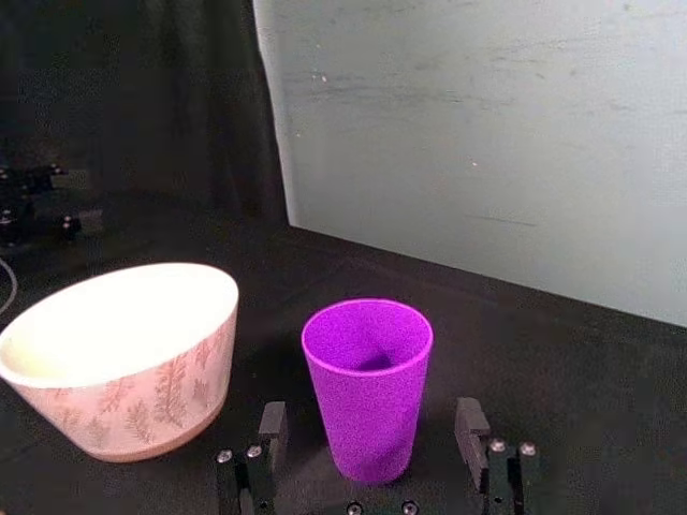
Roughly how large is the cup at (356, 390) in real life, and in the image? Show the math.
Real span ≈ 9.8 cm
Endpoints: (341, 472), (375, 299)
Apparent span = sqrt((375 - 341)^2 + (472 - 299)^2) = 176 px
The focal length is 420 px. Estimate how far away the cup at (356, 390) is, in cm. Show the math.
Depth = focal length * real span / apparent span = 420 * 9.8 / 176 = 23.4 cm
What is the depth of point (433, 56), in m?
0.675
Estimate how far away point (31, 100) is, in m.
0.705
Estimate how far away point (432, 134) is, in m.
0.726
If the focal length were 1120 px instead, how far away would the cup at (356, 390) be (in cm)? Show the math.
Depth = focal length * real span / apparent span = 1120 * 9.8 / 176 = 62.4 cm
